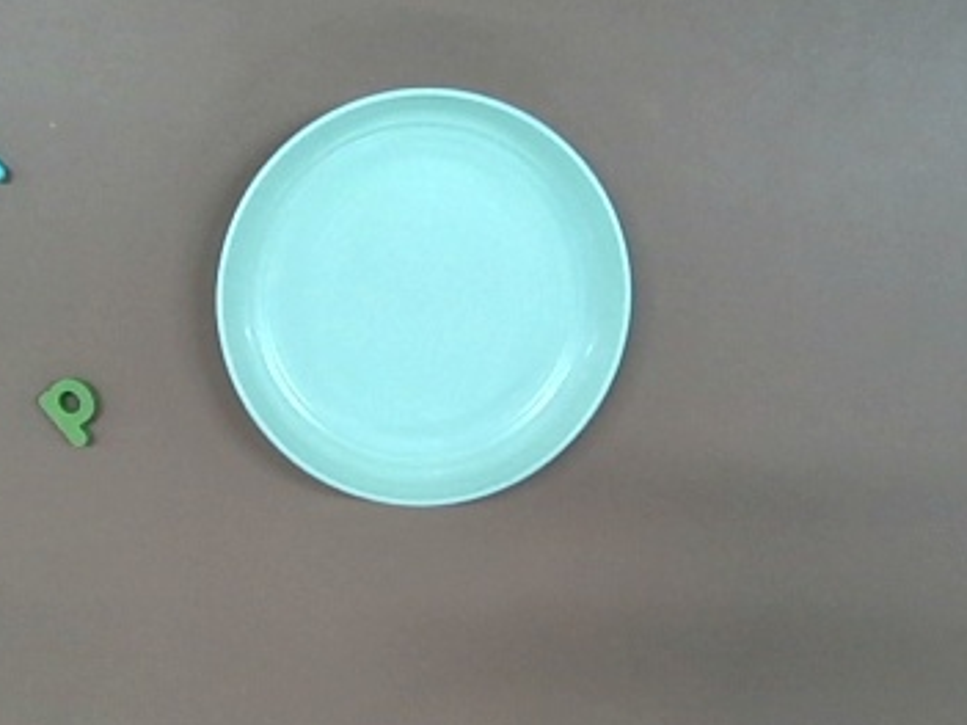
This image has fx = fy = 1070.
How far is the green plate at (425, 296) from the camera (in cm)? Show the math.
Physical size ≈ 19.9 cm
Edges: (424, 89), (424, 505)
Size in the image = 505 - 89 = 416 px
Distance from the camera = focal length * physical size / size in the image = 1070 * 19.9 / 416 = 51.2 cm
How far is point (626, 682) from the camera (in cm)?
58.9
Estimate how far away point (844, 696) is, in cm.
59.6
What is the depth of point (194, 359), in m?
0.54
